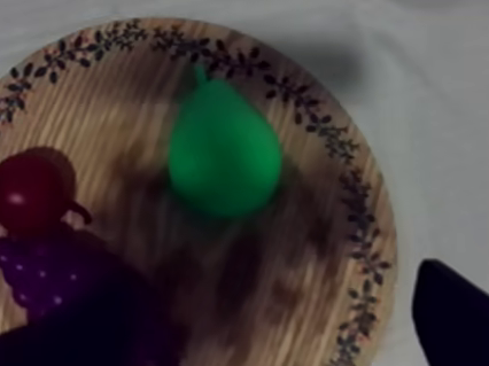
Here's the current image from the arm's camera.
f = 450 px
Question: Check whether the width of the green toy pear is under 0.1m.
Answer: yes

